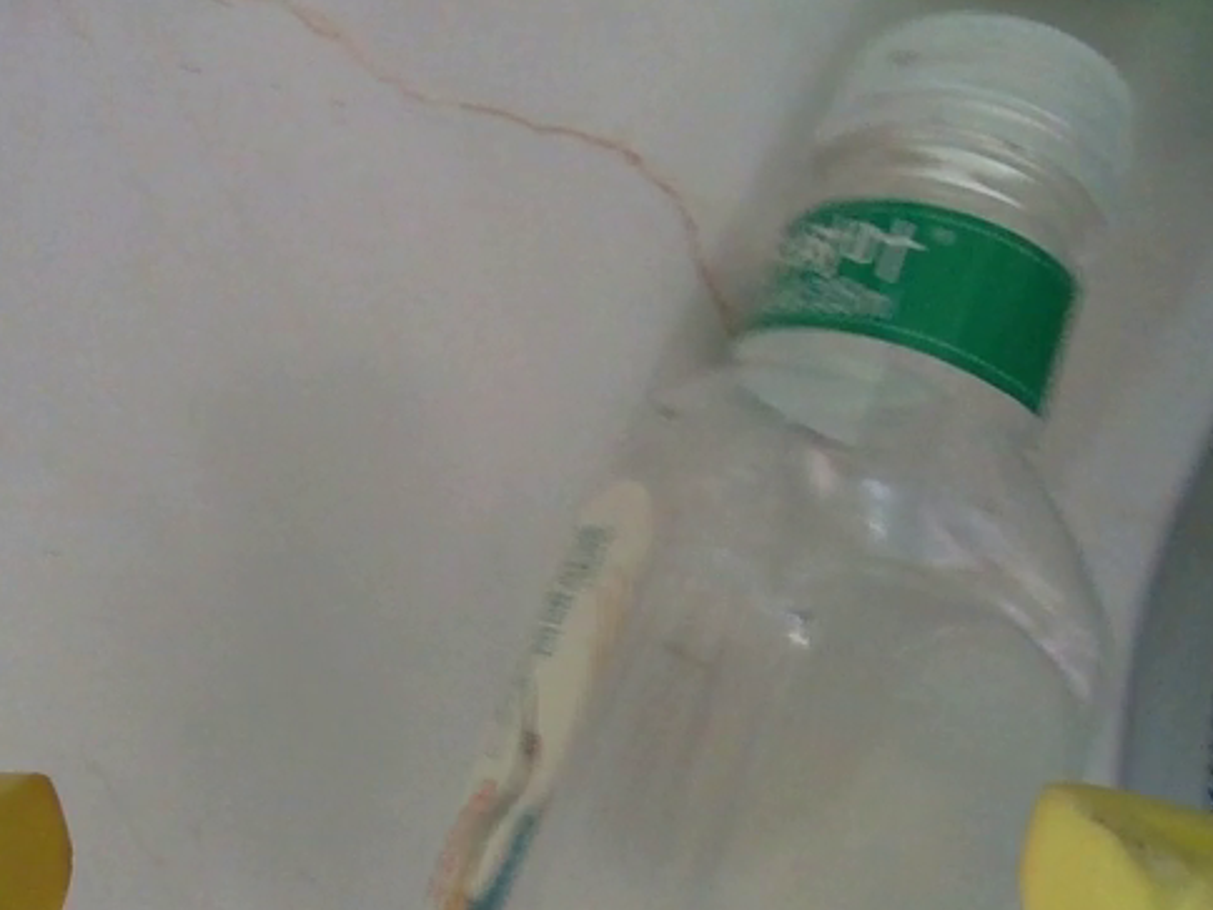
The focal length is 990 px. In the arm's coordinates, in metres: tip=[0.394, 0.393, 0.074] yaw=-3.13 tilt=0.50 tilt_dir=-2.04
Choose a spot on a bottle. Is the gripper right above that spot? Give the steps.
Bottle: at (765, 886)
Where the gripper would land: (457, 690)
Offset right in the image ≈ 0.025 m
Offset up in the image ≈ -0.010 m
Image right, in the arm's axes = (cos(yaw), sin(yaw)) = (cos(-3.13), sin(-3.13)) = (-1.000, -0.012)
Image up, in the arm's axes = (-sin(yaw), cos(yaw)) = (0.012, -1.000)
Move = offset right * image right + offset up * image up = 0.025 * (-1.000, -0.012) + (-0.010) * (0.012, -1.000) = (-0.025, 0.010) m
New position = tip + move = (0.394, 0.393) + (-0.025, 0.010) = (0.369, 0.403) m
Length of the move = sqrt((-0.025)^2 + 0.010^2) = 0.027 m
Lined up (within 0.02 m)? 0.027 >= 0.02, so no
